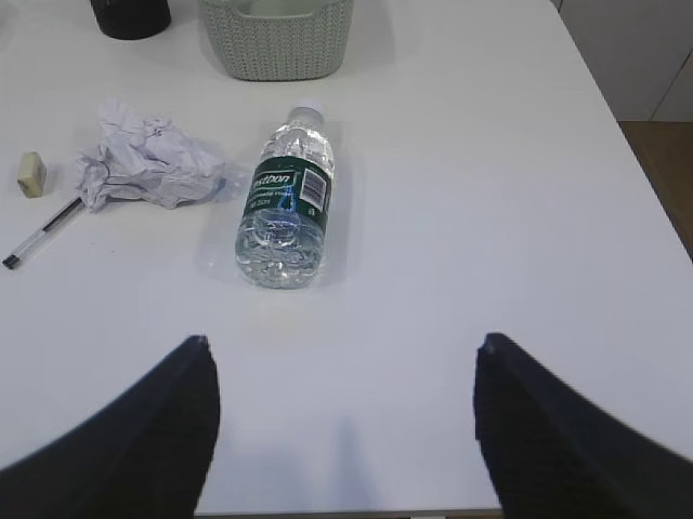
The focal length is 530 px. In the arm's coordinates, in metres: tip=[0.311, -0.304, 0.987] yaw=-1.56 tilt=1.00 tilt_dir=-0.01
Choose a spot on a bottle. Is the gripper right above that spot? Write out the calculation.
Bottle: at (279, 240)
Where the gripper would land: (327, 494)
Error right in the image: about -0.032 m
Error up in the image: about 0.150 m
Image right, in the arm's axes = (cos(yaw), sin(yaw)) = (cos(-1.56), sin(-1.56)) = (0.011, -1.000)
Image up, in the arm's axes = (-sin(yaw), cos(yaw)) = (1.000, 0.011)
Move = error right * image right + error up * image up = -0.032 * (0.011, -1.000) + 0.150 * (1.000, 0.011) = (0.150, 0.034) m
Target = tip + move = (0.311, -0.304) + (0.150, 0.034) = (0.461, -0.270) m
Length of the move = sqrt(0.150^2 + 0.034^2) = 0.154 m
Lined up (within 0.02 m)? 0.154 >= 0.02, so no
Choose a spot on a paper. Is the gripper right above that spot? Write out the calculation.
Paper: at (145, 159)
Where the gripper would land: (327, 494)
Error right in the image: about -0.144 m
Error up in the image: about 0.244 m
Image right, in the arm's axes = (cos(yaw), sin(yaw)) = (cos(-1.56), sin(-1.56)) = (0.011, -1.000)
Image up, in the arm's axes = (-sin(yaw), cos(yaw)) = (1.000, 0.011)
Move = error right * image right + error up * image up = -0.144 * (0.011, -1.000) + 0.244 * (1.000, 0.011) = (0.242, 0.147) m
Target = tip + move = (0.311, -0.304) + (0.242, 0.147) = (0.553, -0.157) m
Length of the move = sqrt(0.242^2 + 0.147^2) = 0.283 m
Lined up (within 0.02 m)? 0.283 >= 0.02, so no
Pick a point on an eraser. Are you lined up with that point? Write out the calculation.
Eraser: at (33, 168)
Where the gripper would land: (327, 494)
Error right in the image: about -0.238 m
Error up in the image: about 0.247 m
Image right, in the arm's axes = (cos(yaw), sin(yaw)) = (cos(-1.56), sin(-1.56)) = (0.011, -1.000)
Image up, in the arm's axes = (-sin(yaw), cos(yaw)) = (1.000, 0.011)
Move = error right * image right + error up * image up = -0.238 * (0.011, -1.000) + 0.247 * (1.000, 0.011) = (0.244, 0.241) m
Target = tip + move = (0.311, -0.304) + (0.244, 0.241) = (0.555, -0.063) m
Length of the move = sqrt(0.244^2 + 0.241^2) = 0.343 m
Lined up (within 0.02 m)? 0.343 >= 0.02, so no
